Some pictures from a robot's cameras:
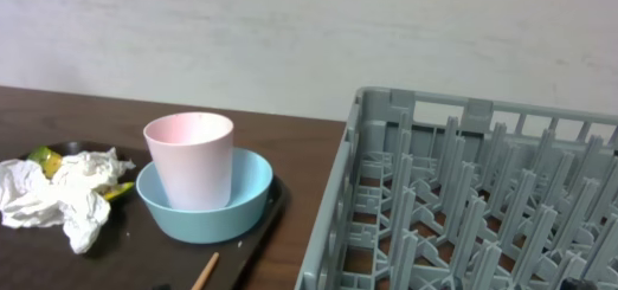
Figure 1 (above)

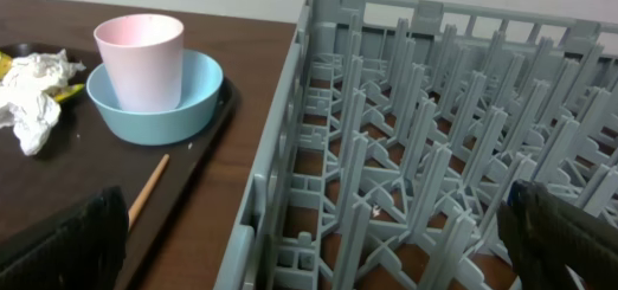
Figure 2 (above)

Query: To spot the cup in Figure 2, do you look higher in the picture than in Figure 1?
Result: Yes.
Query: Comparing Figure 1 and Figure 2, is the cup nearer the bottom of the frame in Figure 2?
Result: No.
